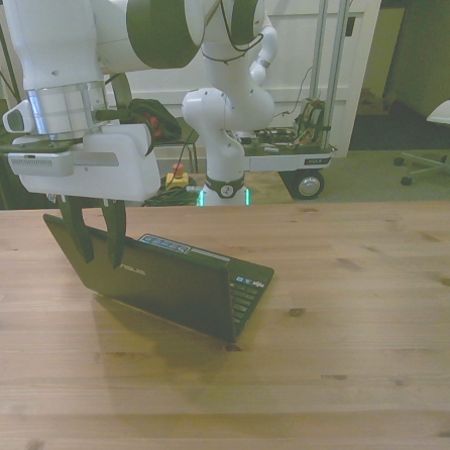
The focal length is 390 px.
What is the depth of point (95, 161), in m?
0.429
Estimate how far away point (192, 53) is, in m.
0.433
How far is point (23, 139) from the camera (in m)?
0.456
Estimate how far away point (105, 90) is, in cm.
42.5
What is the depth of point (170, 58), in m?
0.420
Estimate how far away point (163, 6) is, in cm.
38.7
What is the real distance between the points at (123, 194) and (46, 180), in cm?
11.6
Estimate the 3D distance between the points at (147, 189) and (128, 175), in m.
0.025
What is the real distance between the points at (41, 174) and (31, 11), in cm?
17.9
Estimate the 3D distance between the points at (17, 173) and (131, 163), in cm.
18.2
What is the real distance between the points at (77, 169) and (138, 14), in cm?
17.2
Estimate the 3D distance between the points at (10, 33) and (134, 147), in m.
0.163
